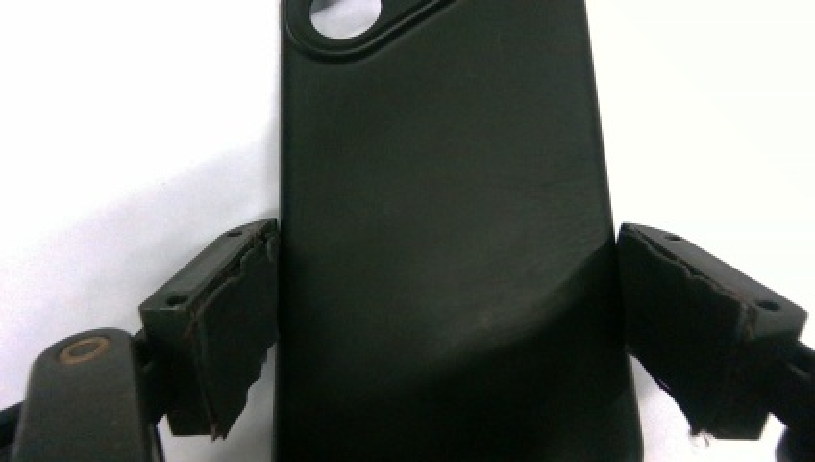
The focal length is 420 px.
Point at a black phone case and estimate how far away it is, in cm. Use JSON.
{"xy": [454, 360], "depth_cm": 8.0}
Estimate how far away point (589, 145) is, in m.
0.089
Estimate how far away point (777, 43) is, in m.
0.113
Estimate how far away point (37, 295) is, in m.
0.098
